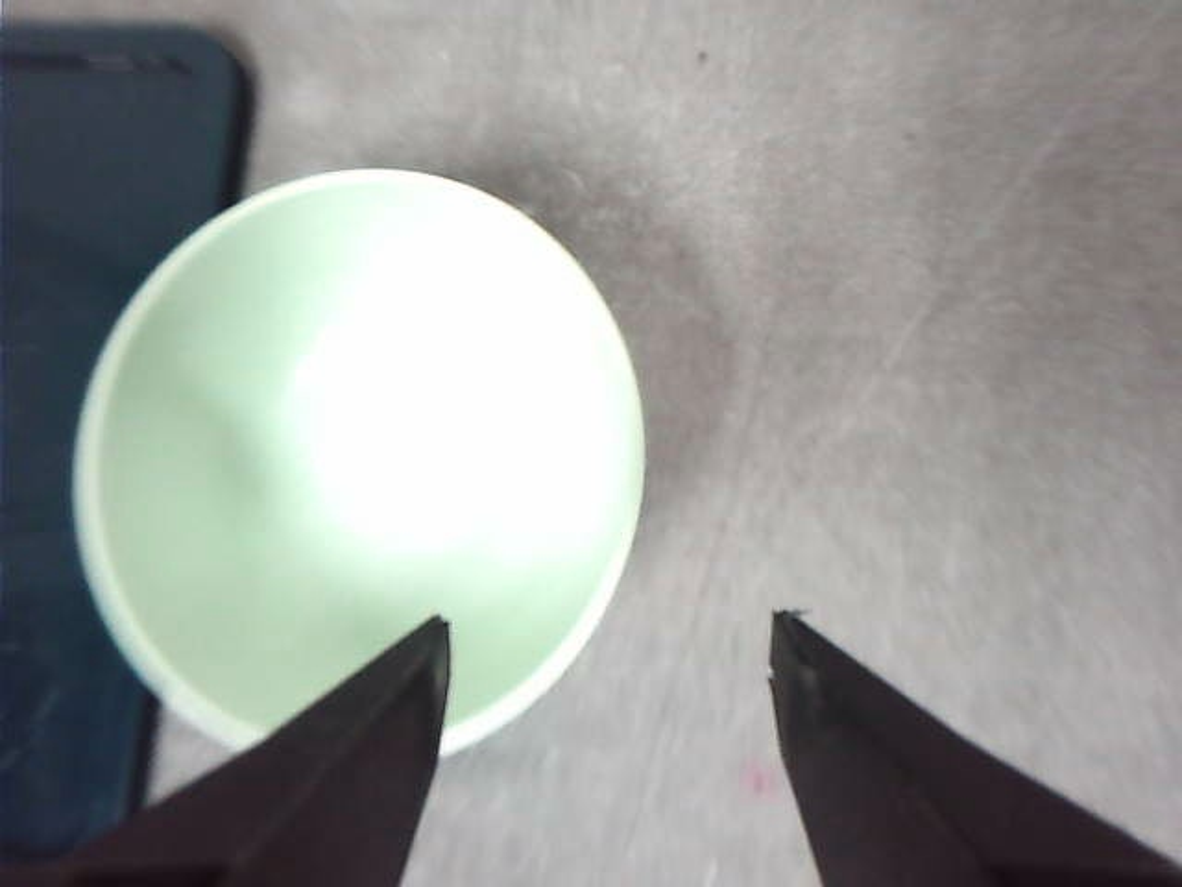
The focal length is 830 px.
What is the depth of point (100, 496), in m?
0.207
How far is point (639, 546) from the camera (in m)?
0.238
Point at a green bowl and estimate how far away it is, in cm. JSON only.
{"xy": [361, 453], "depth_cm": 25.2}
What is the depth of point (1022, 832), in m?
0.071
